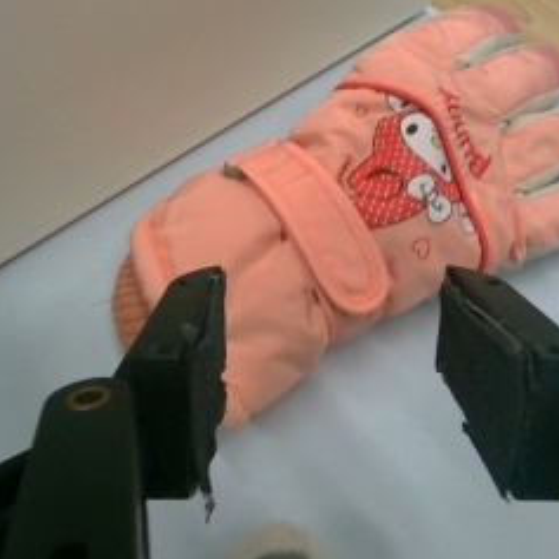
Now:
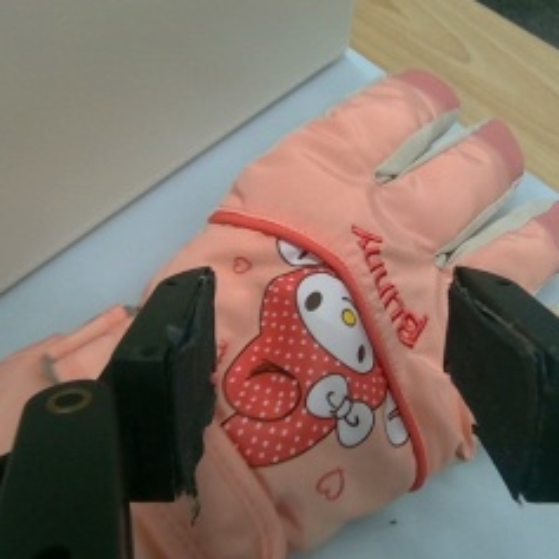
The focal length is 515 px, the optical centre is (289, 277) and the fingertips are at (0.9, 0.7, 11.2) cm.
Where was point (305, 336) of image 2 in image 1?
[406, 150]
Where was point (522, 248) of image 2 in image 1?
out of view
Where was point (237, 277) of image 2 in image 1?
[357, 118]
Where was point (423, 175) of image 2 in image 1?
[491, 66]
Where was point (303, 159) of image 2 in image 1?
[404, 48]
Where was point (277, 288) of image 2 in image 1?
[386, 123]
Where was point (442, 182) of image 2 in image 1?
[505, 72]
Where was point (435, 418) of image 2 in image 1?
[495, 223]
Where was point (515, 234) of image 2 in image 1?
out of view
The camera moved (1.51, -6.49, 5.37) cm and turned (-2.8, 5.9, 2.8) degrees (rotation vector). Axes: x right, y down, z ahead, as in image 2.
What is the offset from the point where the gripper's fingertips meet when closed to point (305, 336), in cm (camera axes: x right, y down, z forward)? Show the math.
Same point in image 1: (406, 150)
Lens distortion: small
With the camera's turn undone = (406, 150) rotated by (2.8, -5.9, -2.8) degrees = (346, 121)
Shift in y = 121 - 336 = -215 px
Pixels from centre = 121 - 277 = -156 px
Depth = (focal length * move down - pixels from centre * move ahead) / shift = (515 * (-6.49) - (-156) * 5.37) / (-215) = (-3342.35 - (-837.72)) / (-215) = -2504.63 / (-215) = 11.6 cm
Right of the camera = (x - centre x) * depth / focal length = (305 - 289) * 11.6 / 515 = 0.4 cm
Down from the camera = (y - centre y) * depth / focal length = (336 - 277) * 11.6 / 515 = 1.3 cm
Offset = (right, down, depth) - fingertips = (0.4, 1.3, 11.6) - (0.9, 0.7, 11.2) = (-0.5, 0.6, 0.4) cm
Would the fingertips close on that exact spot? yes
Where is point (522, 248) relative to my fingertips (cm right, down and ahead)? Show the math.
Same point in image 1: out of view, so can't triangulate
Depth ~ 14.7 cm
Right of the camera = (x - centre x) * depth / focal length = (522 - 289) * 14.7 / 515 = 6.7 cm
Down from the camera = (y - centre y) * depth / focal length = (248 - 277) * 14.7 / 515 = -0.8 cm
Offset = (right, down, depth) - fingertips = (6.7, -0.8, 14.7) - (0.9, 0.7, 11.2) = (5.8, -1.5, 3.5) cm
Would the fingertips close on that exact spot? no
